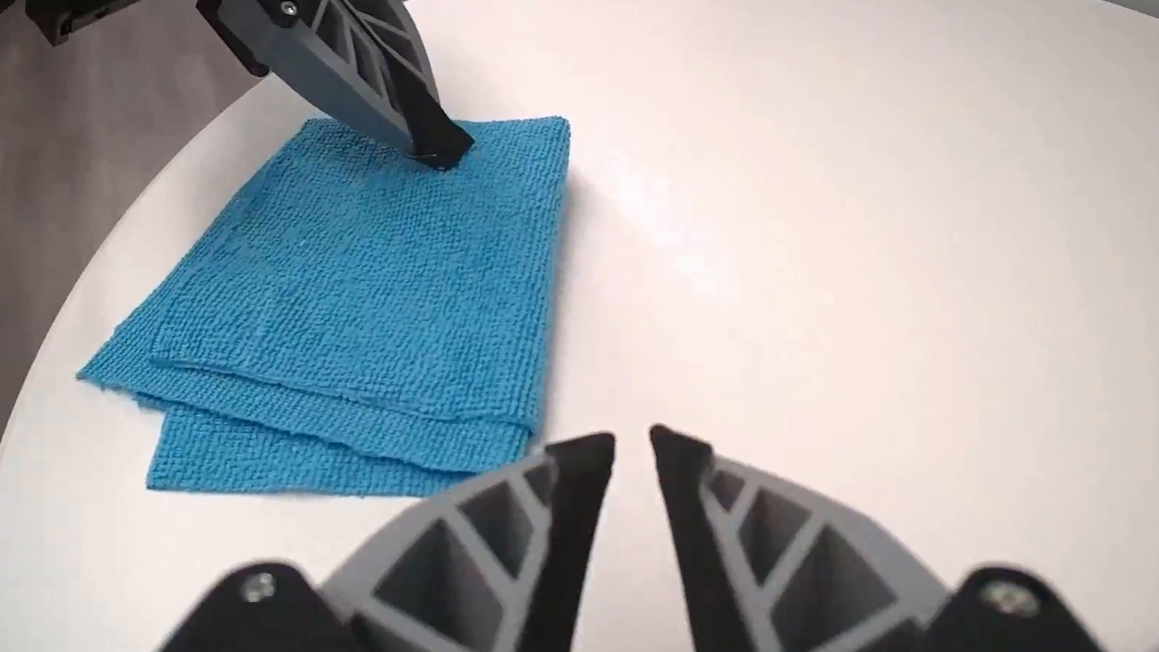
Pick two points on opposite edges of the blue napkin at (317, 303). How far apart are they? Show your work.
Real size: about 12.6 cm
Edges: (146, 300), (549, 308)
Size in pixels = sqrt((549 - 146)^2 + (308 - 300)^2) = 403 px
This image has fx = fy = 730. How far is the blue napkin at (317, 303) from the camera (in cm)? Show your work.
Depth = focal length * real size / size in pixels = 730 * 12.6 / 403 = 22.8 cm
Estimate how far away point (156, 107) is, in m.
1.723
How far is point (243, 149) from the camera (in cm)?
28.9
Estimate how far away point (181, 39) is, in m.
2.020
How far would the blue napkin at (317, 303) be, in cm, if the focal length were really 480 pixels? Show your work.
Depth = focal length * real size / size in pixels = 480 * 12.6 / 403 = 15.0 cm
